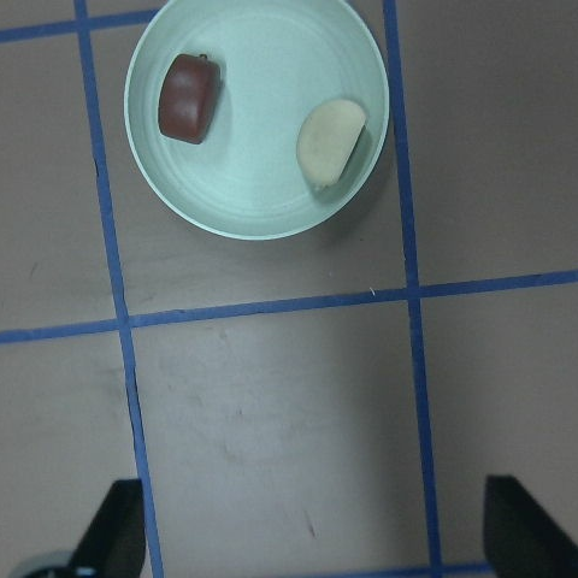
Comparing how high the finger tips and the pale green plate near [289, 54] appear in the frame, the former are lower.
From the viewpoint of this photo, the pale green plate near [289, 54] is 43.5 cm away.
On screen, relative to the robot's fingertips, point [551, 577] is lower.
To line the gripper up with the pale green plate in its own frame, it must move 21.2 cm up.
